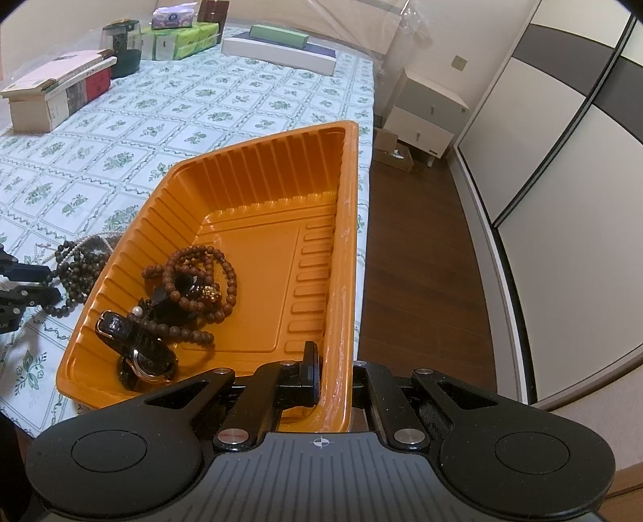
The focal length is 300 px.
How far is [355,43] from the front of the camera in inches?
53.70

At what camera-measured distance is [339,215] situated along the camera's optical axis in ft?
0.54

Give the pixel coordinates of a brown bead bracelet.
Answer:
(201, 281)

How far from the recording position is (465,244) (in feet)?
4.50

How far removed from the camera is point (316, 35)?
135.1 cm

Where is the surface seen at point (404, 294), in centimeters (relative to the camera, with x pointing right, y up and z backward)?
(30.4, -6.1, -107.0)

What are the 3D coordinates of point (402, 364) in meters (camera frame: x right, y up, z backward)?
(0.257, -0.274, -0.905)

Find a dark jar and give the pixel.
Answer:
(122, 48)

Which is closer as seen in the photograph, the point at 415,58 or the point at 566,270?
the point at 566,270

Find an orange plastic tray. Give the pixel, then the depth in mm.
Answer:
(249, 193), 310 mm

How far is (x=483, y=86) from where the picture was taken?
147.8cm

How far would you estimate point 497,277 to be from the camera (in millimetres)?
1129

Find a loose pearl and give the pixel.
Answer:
(138, 310)

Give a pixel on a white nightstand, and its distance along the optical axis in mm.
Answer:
(426, 117), 1472 mm

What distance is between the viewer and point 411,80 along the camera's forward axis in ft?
4.37

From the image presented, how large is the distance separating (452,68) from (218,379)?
214.0 cm

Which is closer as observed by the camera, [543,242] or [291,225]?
[291,225]

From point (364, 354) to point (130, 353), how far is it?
800mm

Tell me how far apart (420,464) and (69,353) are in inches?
8.75

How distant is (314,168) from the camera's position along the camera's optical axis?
0.933 ft

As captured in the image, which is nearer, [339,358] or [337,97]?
[339,358]

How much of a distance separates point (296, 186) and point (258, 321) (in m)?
0.15
